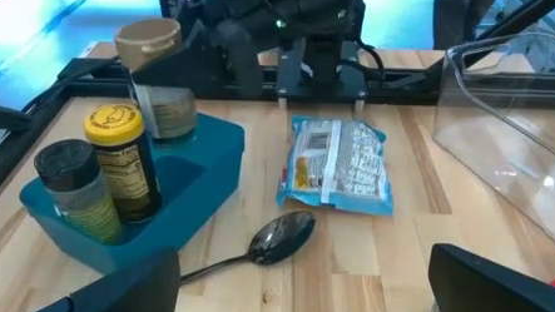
If I nudge the dark-lidded jar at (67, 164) away from the beef flavor ramen packet at (335, 172), which way does it travel in the photo, left or right? Answer: left
If the dark-lidded jar is handed over to where the beef flavor ramen packet at (335, 172) sits, which way does it travel in the image, right or left? Answer: right
